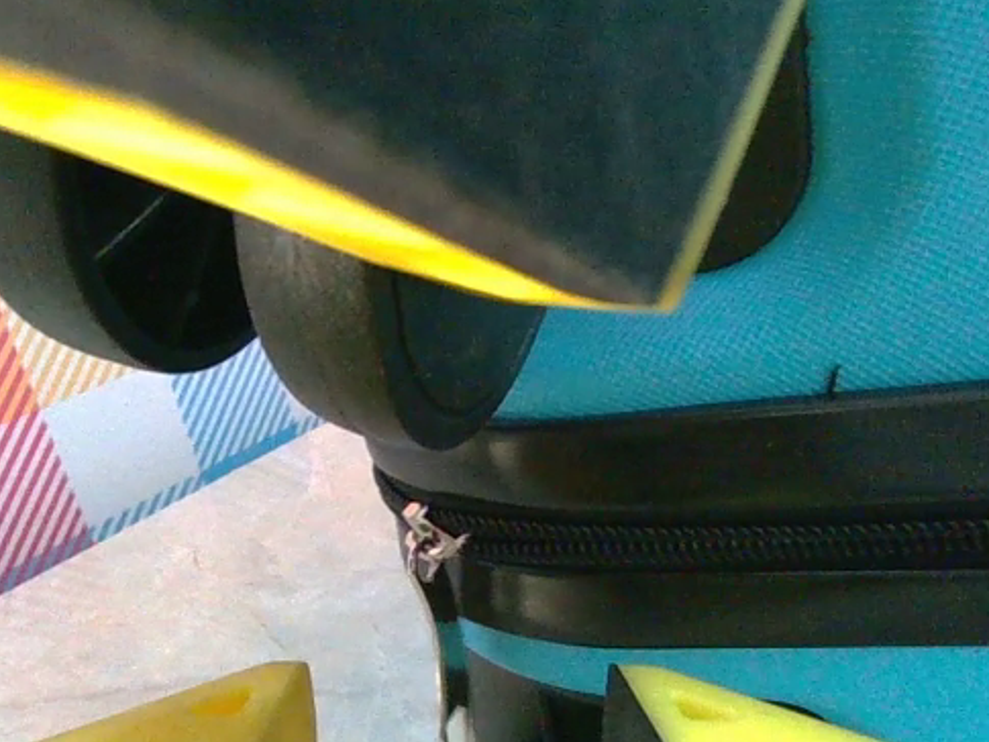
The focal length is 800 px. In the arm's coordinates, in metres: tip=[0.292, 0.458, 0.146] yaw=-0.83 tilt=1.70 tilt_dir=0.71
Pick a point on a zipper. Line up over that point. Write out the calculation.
Zipper: at (494, 539)
Going straight down, the gripper lands: below the image
Error right in the image ≈ 0.004 m
Error up in the image ≈ 0.042 m
Image right, in the arm's axes = (cos(yaw), sin(yaw)) = (cos(-0.83), sin(-0.83)) = (0.675, -0.738)
Image up, in the arm's axes = (-sin(yaw), cos(yaw)) = (0.738, 0.675)
Move = error right · image right + error up · image up = 0.004 · (0.675, -0.738) + 0.042 · (0.738, 0.675) = (0.034, 0.025) m
New position = tip + move = (0.292, 0.458) + (0.034, 0.025) = (0.326, 0.483) m
Length of the move = √(0.034² + 0.025²) = 0.042 m
Lined up to begin with (within 0.02 m)? 0.042 ≥ 0.02, so no
